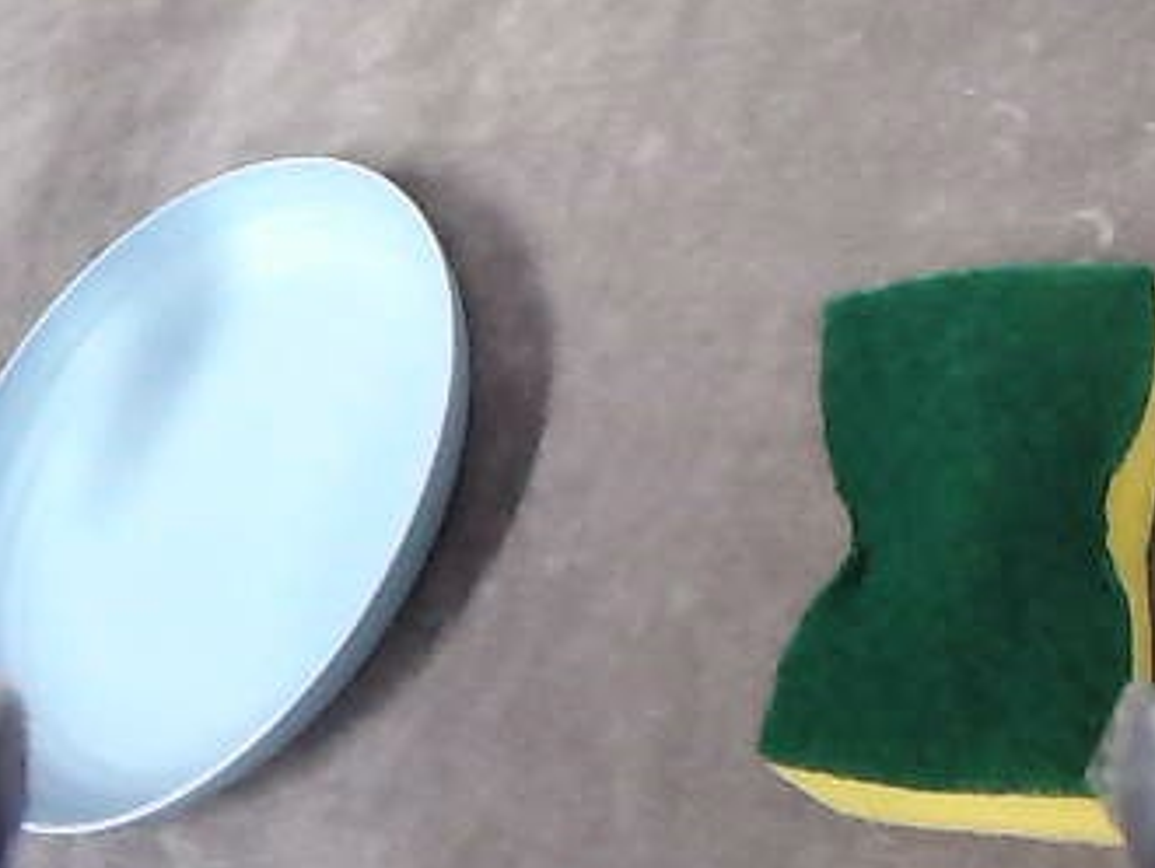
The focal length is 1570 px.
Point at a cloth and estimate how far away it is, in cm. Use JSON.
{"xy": [971, 540], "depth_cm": 27.9}
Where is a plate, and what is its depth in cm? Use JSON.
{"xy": [208, 488], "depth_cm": 45.6}
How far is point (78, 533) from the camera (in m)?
0.481
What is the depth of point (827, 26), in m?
0.406
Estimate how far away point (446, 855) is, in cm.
35.7
